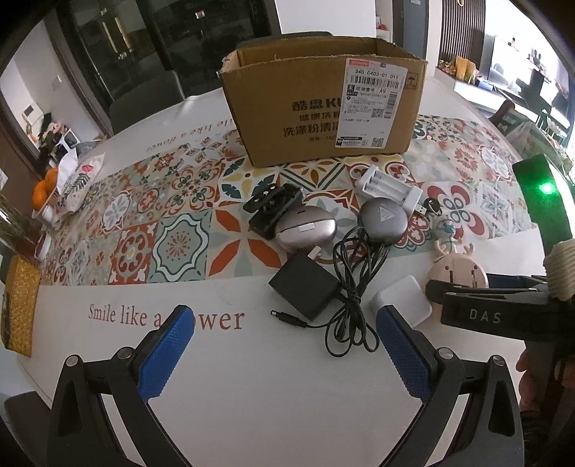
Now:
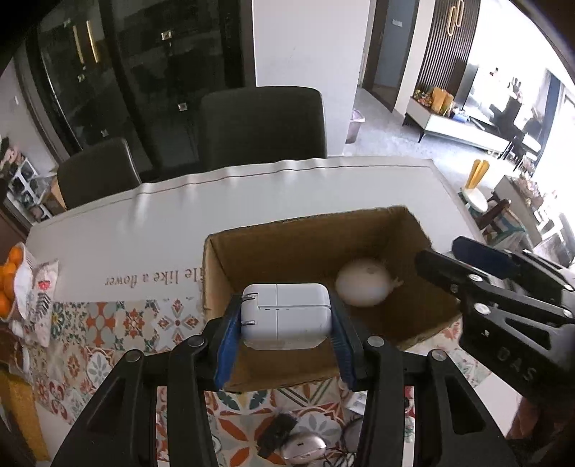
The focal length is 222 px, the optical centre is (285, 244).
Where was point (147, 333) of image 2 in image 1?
[174, 162]
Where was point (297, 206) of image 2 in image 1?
hidden
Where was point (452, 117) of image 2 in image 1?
[477, 85]
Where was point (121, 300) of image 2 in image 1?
[157, 153]
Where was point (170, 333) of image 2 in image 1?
[194, 156]
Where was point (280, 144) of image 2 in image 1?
hidden
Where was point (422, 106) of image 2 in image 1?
[447, 75]
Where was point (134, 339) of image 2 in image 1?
[160, 171]
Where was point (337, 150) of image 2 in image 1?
hidden
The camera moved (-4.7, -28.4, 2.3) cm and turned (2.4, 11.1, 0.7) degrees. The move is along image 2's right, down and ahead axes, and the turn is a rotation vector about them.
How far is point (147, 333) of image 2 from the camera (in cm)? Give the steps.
In image 1: (174, 162)
Lens distortion: too large to triangulate
Depth ≈ 29.4 cm
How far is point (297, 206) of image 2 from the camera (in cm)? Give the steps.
In image 1: hidden, so can't triangulate
Depth ≈ 42.8 cm
